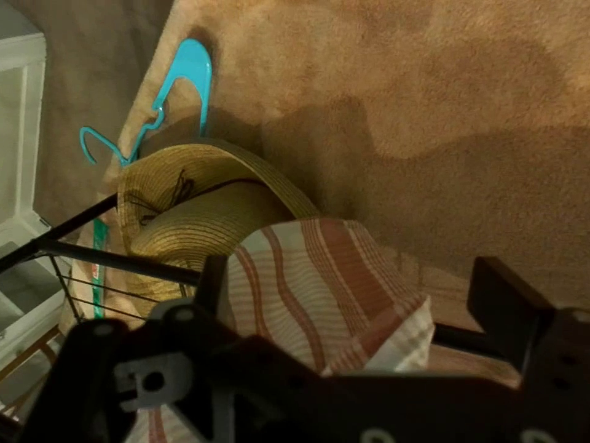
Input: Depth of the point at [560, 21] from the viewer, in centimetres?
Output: 31.9
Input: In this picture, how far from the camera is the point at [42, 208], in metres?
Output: 2.250
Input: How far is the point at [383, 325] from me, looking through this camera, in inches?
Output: 8.5
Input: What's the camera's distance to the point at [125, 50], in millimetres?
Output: 1497
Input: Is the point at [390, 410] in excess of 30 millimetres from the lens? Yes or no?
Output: Yes
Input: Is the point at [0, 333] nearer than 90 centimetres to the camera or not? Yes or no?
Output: No
